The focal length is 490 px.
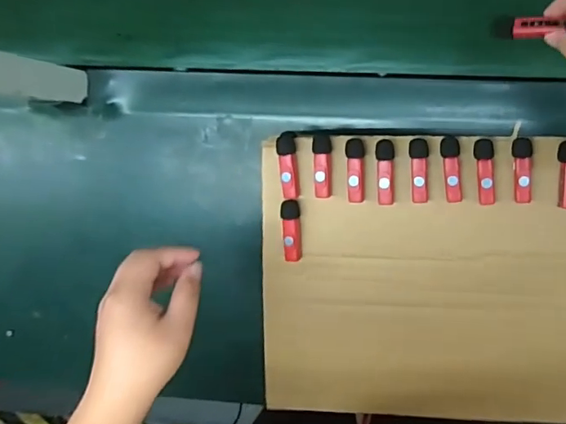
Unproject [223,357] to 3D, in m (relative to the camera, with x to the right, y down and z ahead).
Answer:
(-0.065, 0.176, 0.647)

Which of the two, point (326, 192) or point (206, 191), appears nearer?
point (326, 192)

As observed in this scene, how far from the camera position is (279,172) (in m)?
0.510

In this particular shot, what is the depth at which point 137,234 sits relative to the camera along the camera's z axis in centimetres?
67.9

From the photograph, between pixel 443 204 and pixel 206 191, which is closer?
pixel 443 204

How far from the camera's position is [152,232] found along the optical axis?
668 millimetres

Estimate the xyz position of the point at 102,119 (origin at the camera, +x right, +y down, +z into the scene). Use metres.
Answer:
(-0.211, -0.117, 0.646)

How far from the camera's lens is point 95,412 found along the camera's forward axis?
1.307ft

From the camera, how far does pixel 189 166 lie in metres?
0.628

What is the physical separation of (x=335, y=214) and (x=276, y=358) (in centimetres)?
17.6

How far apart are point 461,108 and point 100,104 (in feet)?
1.423

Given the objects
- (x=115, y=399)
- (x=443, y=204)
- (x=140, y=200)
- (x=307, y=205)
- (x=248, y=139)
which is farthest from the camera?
(x=140, y=200)

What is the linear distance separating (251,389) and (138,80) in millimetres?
399

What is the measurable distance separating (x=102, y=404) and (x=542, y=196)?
0.408 meters

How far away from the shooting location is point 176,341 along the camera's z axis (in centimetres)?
42.1

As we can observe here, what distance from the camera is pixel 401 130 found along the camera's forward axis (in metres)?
0.554

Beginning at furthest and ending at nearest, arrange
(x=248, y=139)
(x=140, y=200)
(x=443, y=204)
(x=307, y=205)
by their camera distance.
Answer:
(x=140, y=200) > (x=248, y=139) > (x=307, y=205) > (x=443, y=204)

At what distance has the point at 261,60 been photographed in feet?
1.931

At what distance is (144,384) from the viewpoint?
0.409 meters

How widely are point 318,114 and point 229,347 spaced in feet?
1.017

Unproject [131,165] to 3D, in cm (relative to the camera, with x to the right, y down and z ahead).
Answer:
(-18.1, -6.3, 65.8)

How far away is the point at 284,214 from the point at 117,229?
0.272 meters
